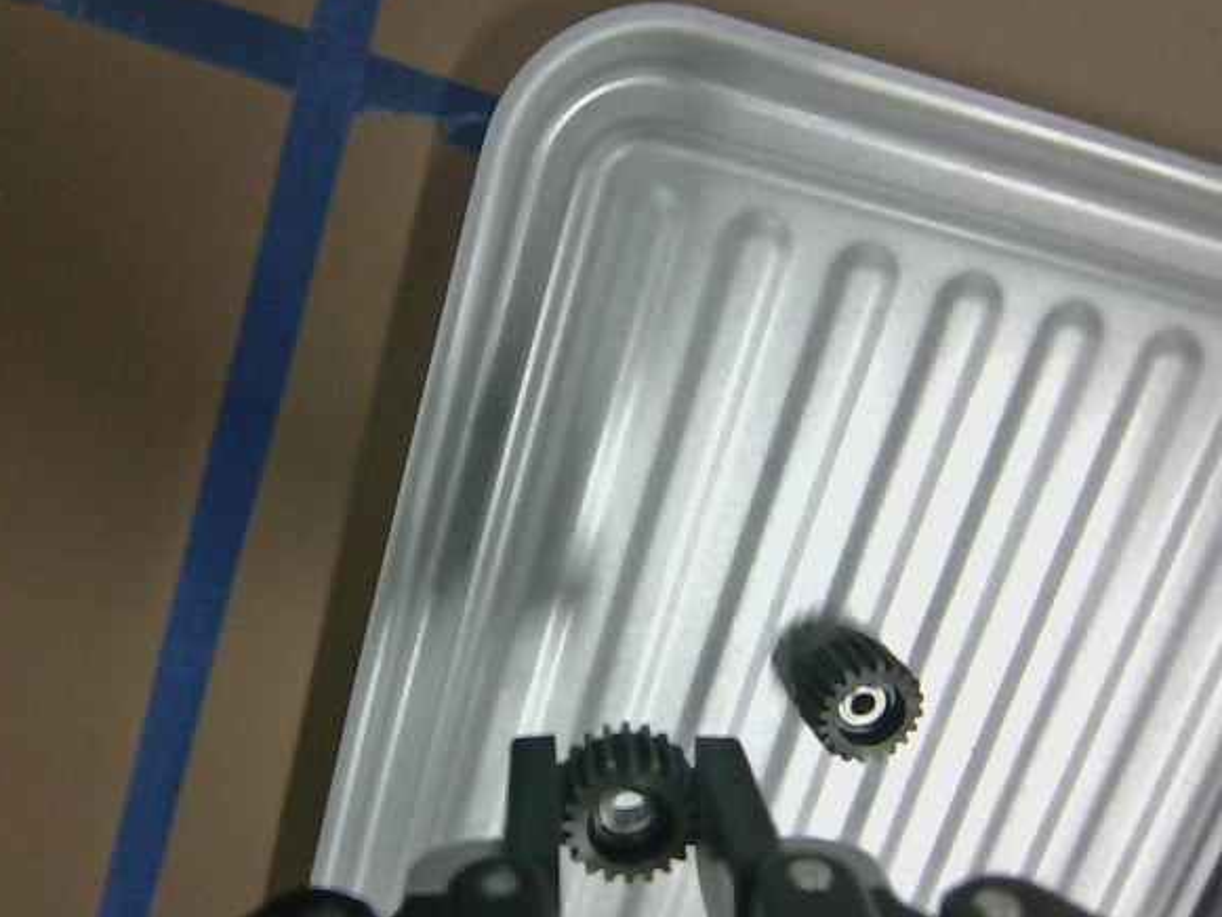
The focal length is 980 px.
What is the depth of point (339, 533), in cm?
18.1
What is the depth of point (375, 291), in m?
0.17
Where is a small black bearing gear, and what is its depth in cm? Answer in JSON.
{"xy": [629, 814], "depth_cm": 14.5}
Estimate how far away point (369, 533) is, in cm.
18.1
